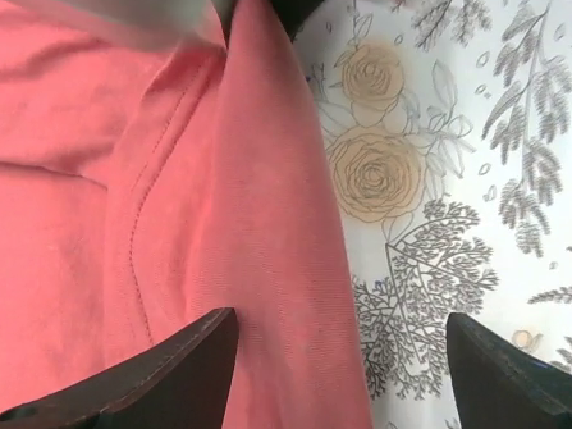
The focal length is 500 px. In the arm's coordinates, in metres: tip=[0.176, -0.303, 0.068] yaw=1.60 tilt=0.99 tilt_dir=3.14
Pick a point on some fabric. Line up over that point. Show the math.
Fabric: pixel (133, 192)
Going straight down, the gripper lands at: (339, 322)
Offset right in the picture ≈ -0.075 m
Offset up in the picture ≈ 0.046 m
Picture right, in the arm's axes = (cos(yaw), sin(yaw)) = (cos(1.60), sin(1.60)) = (-0.029, 1.000)
Picture up, in the arm's axes = (-sin(yaw), cos(yaw)) = (-1.000, -0.029)
Move = offset right * picture right + offset up * picture up = -0.075 * (-0.029, 1.000) + 0.046 * (-1.000, -0.029) = (-0.044, -0.076) m
Target = tip + move = (0.176, -0.303) + (-0.044, -0.076) = (0.132, -0.379) m
Distance to move = sqrt((-0.044)^2 + (-0.076)^2) = 0.088 m
Lined up already (within 0.02 m)? 0.088 >= 0.02, so no
